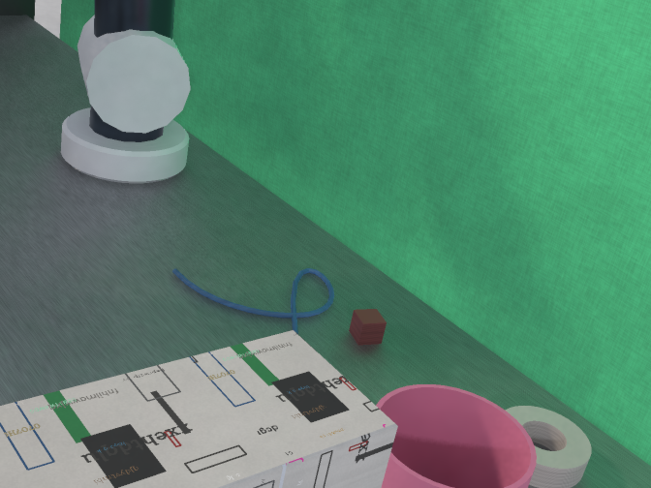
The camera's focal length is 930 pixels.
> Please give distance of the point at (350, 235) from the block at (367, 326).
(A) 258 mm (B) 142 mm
A
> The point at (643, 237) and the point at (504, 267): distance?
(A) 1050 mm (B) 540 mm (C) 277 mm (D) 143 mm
D
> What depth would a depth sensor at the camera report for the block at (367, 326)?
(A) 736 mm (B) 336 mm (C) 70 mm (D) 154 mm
A
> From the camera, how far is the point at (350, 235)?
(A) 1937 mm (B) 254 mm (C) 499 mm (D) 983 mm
D
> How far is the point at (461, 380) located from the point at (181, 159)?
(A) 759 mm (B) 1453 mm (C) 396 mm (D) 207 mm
C
